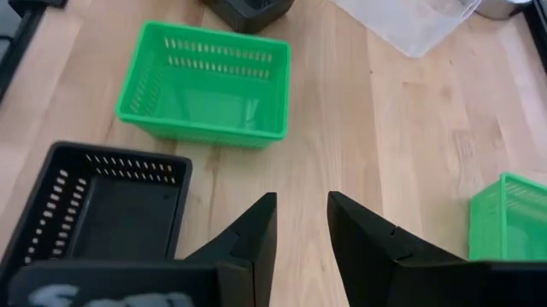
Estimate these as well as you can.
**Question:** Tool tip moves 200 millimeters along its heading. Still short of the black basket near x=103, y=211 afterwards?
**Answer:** No.

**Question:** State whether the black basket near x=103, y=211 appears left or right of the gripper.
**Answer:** Left.

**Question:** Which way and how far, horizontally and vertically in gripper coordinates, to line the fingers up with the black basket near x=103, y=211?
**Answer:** 171 millimeters to the left / 85 millimeters down.

